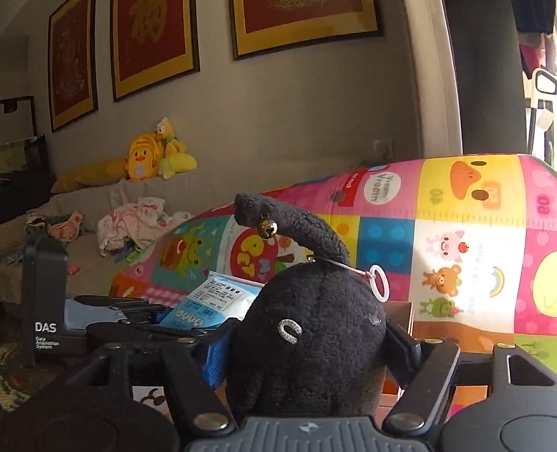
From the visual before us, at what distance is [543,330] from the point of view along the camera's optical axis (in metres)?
0.411

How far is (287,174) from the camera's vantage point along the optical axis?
4.334 ft

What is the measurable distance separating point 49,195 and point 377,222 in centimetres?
250.8

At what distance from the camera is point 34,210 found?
6.400ft

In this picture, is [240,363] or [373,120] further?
[373,120]

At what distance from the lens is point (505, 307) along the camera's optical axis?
467mm

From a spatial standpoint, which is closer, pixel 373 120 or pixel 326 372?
pixel 326 372

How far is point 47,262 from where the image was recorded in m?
0.187

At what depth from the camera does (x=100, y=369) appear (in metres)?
0.075

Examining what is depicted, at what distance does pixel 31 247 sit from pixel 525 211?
0.649 meters

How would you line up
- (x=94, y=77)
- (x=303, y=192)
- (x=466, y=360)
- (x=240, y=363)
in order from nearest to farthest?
(x=466, y=360) → (x=240, y=363) → (x=303, y=192) → (x=94, y=77)

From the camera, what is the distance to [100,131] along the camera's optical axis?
6.472 feet

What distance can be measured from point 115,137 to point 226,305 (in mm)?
2038

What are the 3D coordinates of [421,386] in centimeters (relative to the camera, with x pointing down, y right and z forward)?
(3.6, 3.2, 6.4)

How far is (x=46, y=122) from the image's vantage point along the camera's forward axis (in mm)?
2251

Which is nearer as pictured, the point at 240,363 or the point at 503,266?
the point at 240,363

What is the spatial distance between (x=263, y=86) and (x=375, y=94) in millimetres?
521

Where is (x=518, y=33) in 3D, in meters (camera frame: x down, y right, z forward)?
(-1.253, 1.449, 1.401)

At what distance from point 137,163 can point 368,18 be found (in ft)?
4.556

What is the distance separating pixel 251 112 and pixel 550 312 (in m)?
1.435

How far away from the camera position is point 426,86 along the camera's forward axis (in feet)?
2.234

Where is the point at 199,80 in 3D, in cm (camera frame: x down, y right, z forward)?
(-75.8, -41.9, 158.5)

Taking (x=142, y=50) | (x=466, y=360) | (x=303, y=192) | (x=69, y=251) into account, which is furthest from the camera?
(x=142, y=50)
